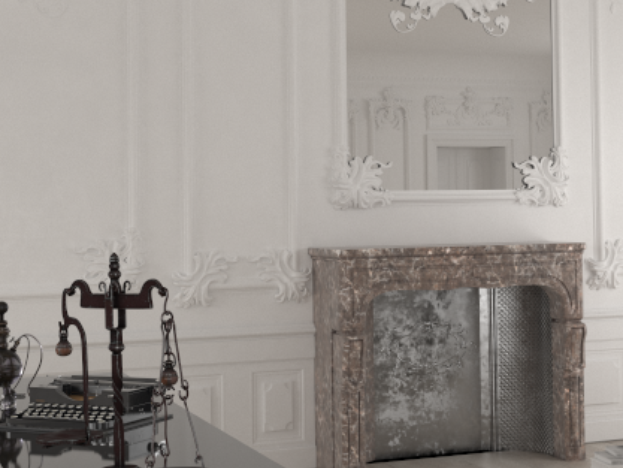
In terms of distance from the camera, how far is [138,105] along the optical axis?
23.5ft

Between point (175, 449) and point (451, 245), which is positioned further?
point (451, 245)

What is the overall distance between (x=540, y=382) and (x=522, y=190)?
1141 millimetres

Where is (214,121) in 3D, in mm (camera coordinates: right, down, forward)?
(-530, -618, 7299)

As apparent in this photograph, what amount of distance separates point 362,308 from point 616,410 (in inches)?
80.2

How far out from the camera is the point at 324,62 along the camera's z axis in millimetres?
7495

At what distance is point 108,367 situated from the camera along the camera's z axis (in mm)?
7114

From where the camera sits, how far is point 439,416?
7.87m

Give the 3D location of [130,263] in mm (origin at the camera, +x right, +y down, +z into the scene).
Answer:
(-953, 154, 7126)

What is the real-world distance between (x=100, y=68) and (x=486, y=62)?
7.49 ft

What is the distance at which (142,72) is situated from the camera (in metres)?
7.17

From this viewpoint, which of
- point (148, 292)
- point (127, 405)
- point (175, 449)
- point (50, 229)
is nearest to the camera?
point (148, 292)

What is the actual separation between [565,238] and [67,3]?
10.6ft

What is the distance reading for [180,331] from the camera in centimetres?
723

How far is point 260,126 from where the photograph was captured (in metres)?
7.38

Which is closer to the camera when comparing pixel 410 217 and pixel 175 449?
pixel 175 449

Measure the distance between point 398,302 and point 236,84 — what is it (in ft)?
5.25

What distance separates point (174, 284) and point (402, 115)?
64.6 inches

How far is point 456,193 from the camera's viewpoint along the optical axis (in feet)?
25.4

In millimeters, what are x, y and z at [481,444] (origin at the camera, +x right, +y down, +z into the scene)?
(1026, 1264, 7952)

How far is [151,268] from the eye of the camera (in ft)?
23.6

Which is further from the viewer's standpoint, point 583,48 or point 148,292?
point 583,48

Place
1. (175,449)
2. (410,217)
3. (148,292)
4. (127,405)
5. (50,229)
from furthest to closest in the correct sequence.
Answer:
(410,217) → (50,229) → (127,405) → (175,449) → (148,292)
